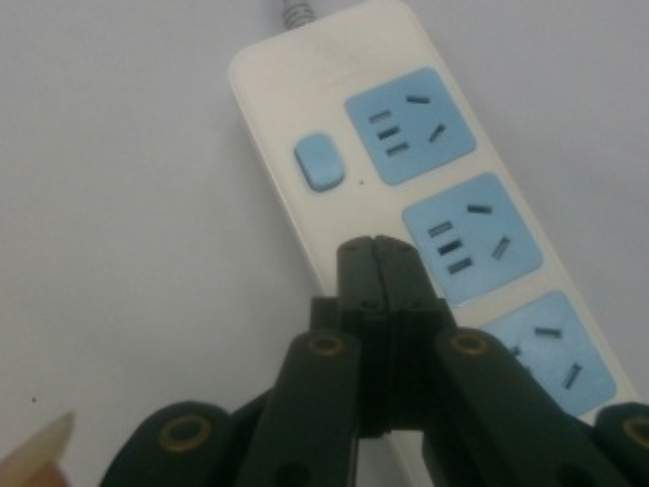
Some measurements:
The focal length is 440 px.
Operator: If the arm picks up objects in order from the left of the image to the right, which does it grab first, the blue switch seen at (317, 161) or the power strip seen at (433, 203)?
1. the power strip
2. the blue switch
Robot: 2
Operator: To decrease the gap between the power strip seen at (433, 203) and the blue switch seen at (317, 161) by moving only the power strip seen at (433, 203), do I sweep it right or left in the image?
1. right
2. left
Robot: 2
